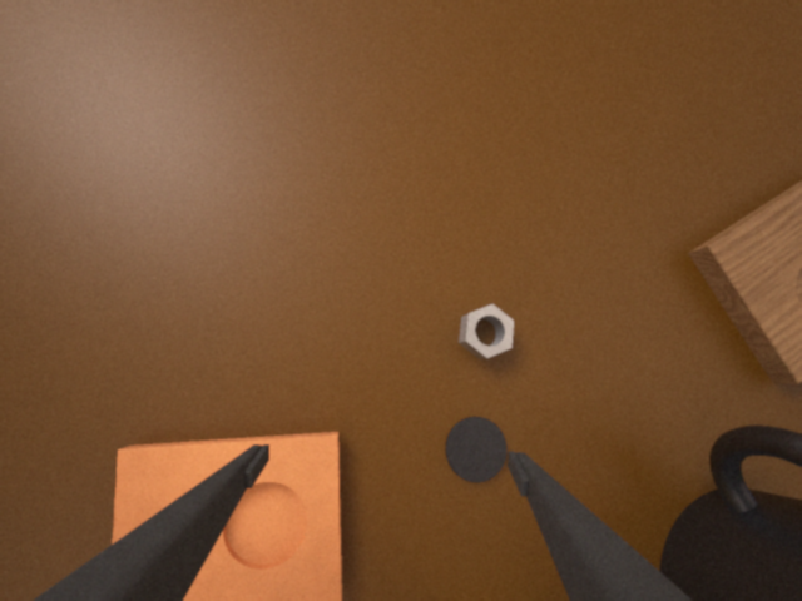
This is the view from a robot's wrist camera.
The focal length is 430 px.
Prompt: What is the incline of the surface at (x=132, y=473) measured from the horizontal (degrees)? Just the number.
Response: 0

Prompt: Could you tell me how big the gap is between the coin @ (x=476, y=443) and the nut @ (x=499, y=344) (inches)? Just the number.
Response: 0.9

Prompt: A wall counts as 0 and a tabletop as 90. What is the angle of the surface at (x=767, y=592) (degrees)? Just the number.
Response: 2

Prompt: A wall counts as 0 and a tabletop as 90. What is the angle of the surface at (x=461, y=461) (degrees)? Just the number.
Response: 90

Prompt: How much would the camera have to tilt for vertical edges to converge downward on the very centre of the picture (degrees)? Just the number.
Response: 13

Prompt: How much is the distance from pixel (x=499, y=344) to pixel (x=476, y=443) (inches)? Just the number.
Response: 1.6

